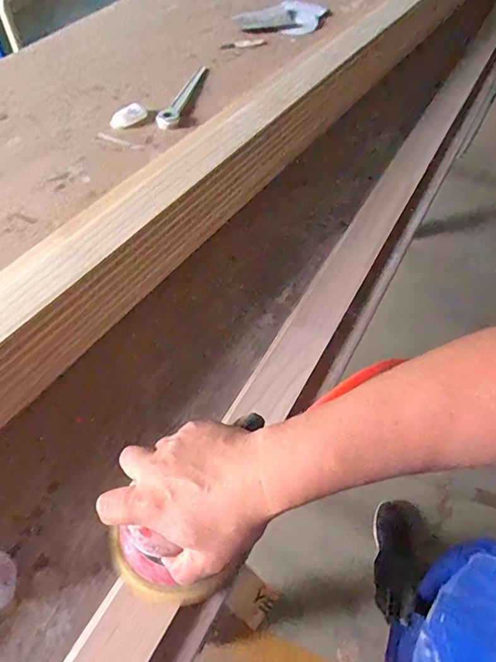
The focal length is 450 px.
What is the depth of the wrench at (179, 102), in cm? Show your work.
Opposite edges: (208, 70), (157, 126)
Physical size parallel to the image plane ≈ 15.0 cm
Size in the image = √((208 − 157)² + (126 − 70)²) = 76 px
Distance = focal length × physical size / size in the image = 450 × 15.0 / 76 = 88.8 cm
